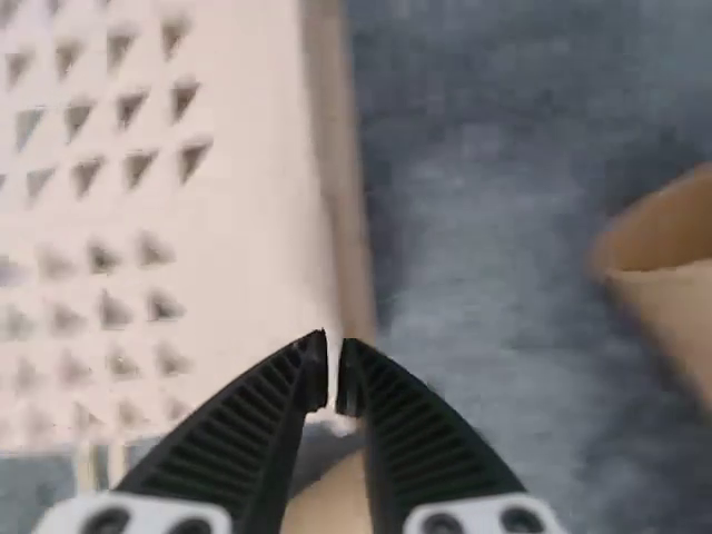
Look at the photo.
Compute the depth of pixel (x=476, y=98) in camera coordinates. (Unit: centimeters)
18.8 centimeters

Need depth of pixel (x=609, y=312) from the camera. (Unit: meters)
0.192 meters

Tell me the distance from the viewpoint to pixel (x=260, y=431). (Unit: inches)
3.7 inches

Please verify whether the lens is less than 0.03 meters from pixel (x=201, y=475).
no

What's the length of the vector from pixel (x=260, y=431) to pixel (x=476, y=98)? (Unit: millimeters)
146 millimeters

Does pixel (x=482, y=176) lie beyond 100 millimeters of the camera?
yes

